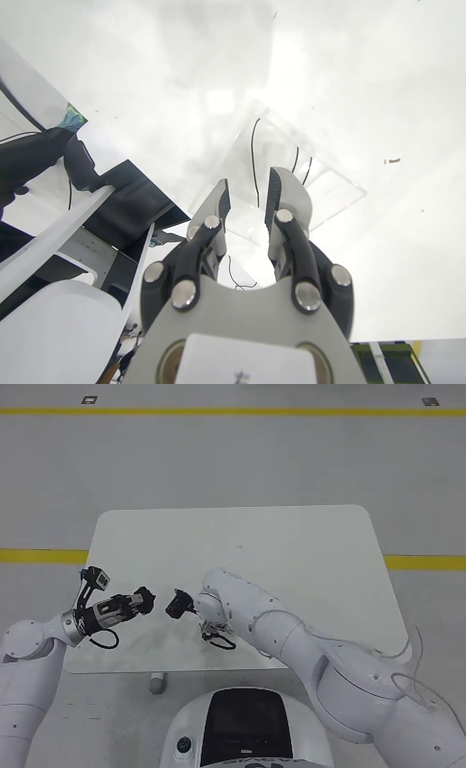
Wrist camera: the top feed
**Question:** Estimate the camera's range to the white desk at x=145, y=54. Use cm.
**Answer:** 10.9cm

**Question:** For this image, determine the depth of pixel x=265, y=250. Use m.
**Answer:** 0.223m

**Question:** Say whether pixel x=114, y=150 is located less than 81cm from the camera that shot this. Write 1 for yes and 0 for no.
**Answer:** 1

